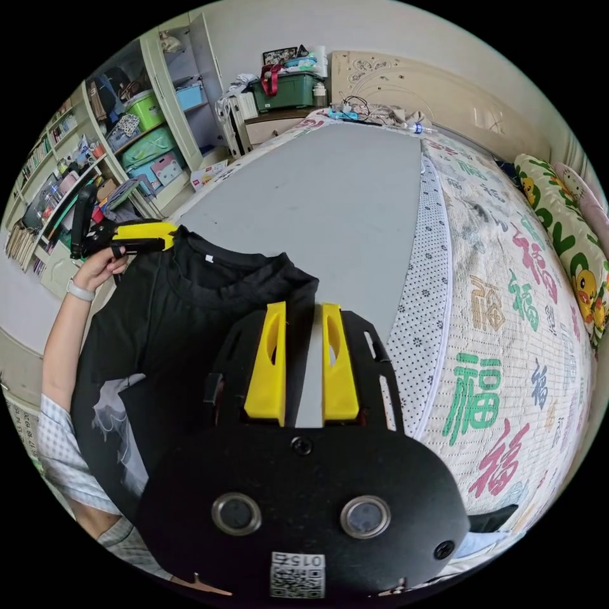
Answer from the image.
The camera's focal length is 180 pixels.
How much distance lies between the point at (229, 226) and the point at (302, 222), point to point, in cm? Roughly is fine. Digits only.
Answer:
15
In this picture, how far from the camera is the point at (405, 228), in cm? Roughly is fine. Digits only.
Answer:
27
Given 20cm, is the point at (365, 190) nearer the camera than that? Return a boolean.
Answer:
false
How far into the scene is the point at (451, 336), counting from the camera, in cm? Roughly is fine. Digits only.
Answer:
19
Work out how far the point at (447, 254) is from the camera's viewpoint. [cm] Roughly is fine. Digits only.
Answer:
24
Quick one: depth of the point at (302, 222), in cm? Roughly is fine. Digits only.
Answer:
29
